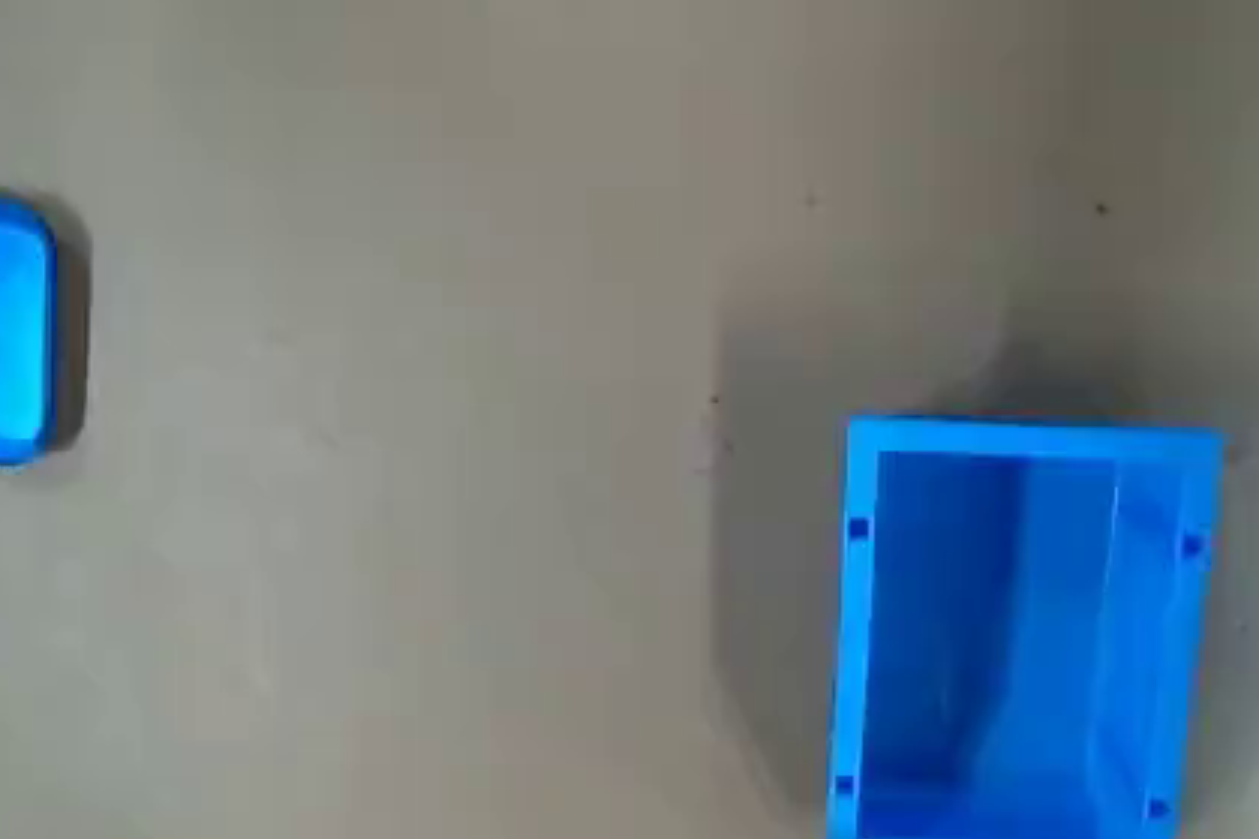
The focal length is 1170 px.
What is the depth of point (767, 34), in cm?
41.8
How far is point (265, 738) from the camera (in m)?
0.510
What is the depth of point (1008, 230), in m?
0.420
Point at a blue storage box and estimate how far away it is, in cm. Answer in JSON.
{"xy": [1026, 560], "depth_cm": 44.1}
